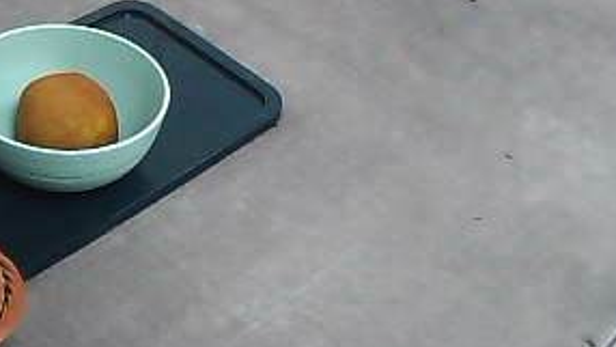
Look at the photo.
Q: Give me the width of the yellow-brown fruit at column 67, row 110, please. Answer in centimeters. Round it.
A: 6cm.
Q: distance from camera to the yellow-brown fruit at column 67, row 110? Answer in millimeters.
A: 568mm.
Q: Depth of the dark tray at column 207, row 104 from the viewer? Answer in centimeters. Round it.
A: 67cm.
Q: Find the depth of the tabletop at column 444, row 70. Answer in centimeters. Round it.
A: 75cm.
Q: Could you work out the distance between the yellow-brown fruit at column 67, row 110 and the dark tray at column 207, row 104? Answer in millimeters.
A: 125mm.
